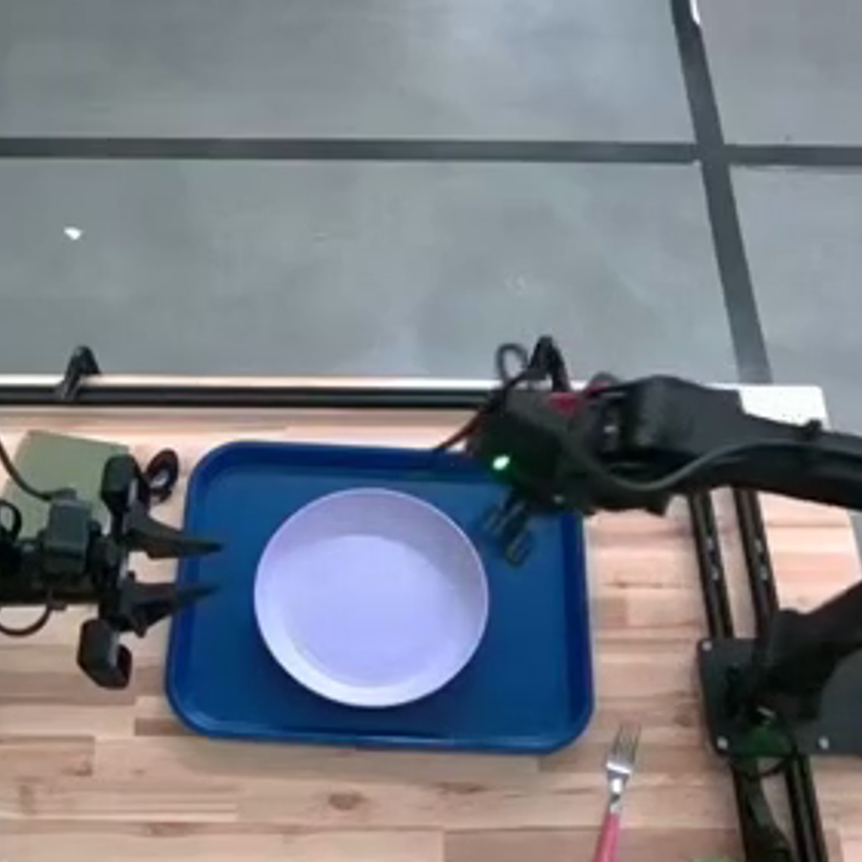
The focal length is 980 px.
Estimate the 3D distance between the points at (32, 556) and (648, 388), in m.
0.48
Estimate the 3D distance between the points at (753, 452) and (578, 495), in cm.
12.6
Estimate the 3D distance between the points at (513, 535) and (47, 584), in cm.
38.9
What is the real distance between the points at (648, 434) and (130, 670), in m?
0.43
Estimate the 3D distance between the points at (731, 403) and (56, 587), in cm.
52.4
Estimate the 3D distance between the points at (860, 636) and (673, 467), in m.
0.30
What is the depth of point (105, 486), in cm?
80.6
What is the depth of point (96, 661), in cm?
75.3
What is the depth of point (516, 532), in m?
0.83
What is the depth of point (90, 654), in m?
0.75
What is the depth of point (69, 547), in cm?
73.2
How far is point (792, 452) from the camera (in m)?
0.65
